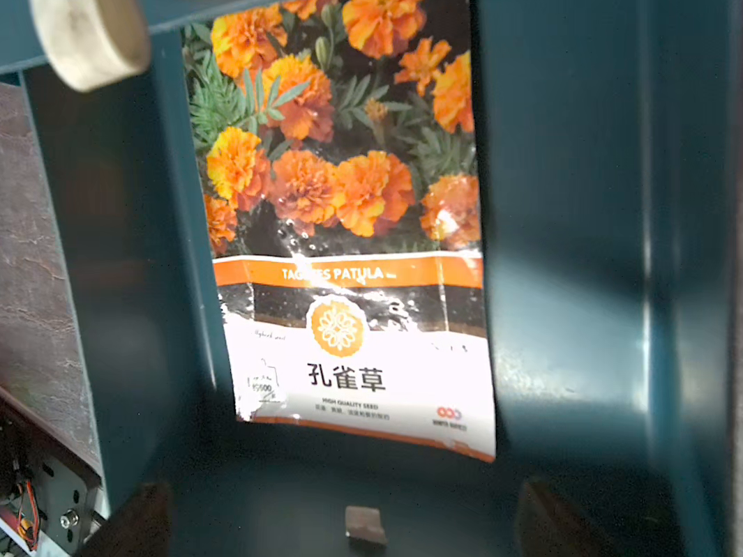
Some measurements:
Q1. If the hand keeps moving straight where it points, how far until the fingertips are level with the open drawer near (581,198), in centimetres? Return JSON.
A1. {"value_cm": 7.1}

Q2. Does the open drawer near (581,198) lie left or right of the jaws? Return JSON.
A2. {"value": "right"}

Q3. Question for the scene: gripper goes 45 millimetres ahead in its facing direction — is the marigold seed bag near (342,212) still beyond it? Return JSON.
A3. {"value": true}

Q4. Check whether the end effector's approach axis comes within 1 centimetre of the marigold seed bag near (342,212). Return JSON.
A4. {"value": false}

